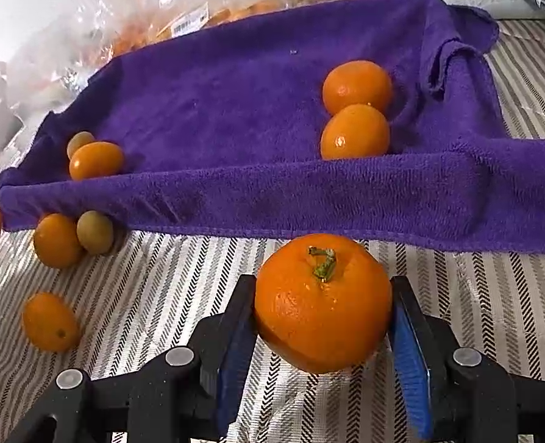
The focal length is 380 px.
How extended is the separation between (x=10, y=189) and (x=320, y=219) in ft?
0.794

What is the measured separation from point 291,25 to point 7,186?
0.272 m

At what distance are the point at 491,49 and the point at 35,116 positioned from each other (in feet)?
1.918

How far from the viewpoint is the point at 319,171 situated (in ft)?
0.460

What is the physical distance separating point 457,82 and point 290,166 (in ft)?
0.301

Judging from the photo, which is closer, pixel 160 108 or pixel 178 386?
pixel 178 386

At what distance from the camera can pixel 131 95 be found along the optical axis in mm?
344

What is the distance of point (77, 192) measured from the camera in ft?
0.661

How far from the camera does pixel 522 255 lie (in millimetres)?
125

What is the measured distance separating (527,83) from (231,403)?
0.240 metres

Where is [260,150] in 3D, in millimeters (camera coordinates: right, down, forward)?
(-7, -40, 214)

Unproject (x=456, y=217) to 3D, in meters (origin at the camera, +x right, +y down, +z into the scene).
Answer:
(0.070, -0.001, 0.131)

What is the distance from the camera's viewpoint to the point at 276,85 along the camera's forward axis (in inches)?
10.28

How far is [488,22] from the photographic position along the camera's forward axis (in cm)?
21.5

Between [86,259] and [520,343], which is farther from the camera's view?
[86,259]

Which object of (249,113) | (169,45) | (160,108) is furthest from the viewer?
(169,45)

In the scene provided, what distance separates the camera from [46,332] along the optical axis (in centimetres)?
15.8

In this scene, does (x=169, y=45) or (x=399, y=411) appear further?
(x=169, y=45)

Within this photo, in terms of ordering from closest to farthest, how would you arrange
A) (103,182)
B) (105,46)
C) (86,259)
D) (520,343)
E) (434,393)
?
(434,393)
(520,343)
(103,182)
(86,259)
(105,46)

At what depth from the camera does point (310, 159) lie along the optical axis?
0.634 feet

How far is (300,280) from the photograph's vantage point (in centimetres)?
10.1

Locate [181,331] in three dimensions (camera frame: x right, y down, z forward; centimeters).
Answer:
(-4.1, 4.9, 15.9)

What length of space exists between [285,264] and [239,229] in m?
0.079
